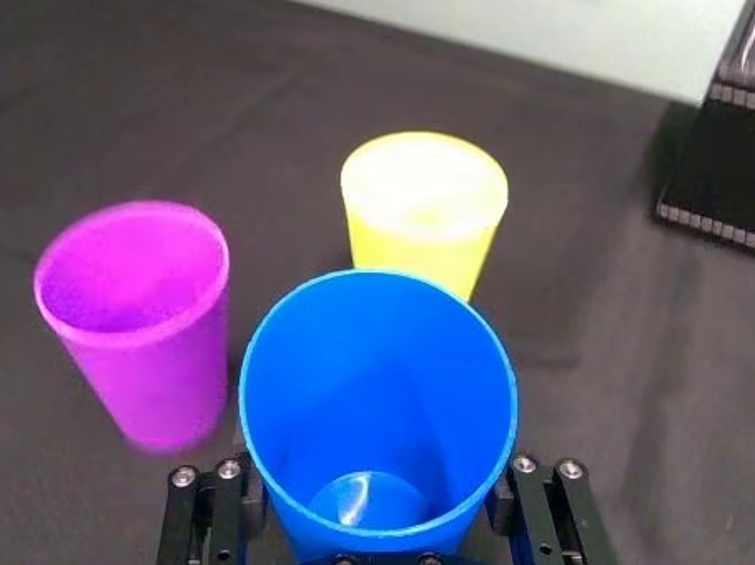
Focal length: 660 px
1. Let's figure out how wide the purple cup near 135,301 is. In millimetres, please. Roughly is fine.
56
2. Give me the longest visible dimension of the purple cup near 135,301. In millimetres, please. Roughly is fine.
92
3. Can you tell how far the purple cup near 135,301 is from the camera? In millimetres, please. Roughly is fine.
262
